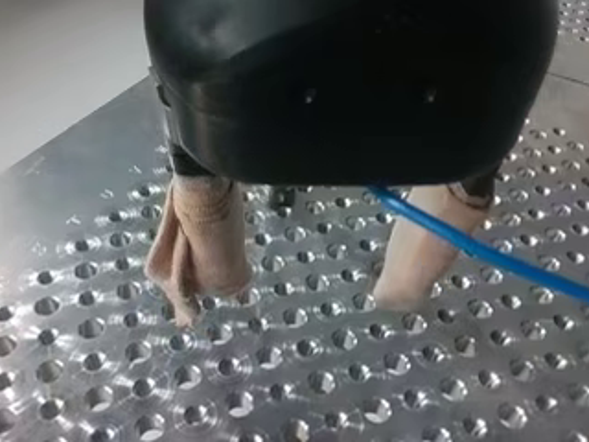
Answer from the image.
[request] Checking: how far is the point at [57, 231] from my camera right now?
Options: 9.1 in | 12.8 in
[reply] 9.1 in
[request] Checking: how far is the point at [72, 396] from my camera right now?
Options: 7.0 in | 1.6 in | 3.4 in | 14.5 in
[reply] 7.0 in
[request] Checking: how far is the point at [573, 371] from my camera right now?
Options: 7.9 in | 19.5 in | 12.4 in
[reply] 7.9 in
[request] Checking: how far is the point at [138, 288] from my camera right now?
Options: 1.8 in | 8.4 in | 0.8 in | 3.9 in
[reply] 8.4 in
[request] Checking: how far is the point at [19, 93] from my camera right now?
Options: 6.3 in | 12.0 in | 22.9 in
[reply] 12.0 in
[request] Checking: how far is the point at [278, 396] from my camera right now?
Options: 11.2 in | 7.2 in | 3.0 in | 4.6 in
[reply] 7.2 in
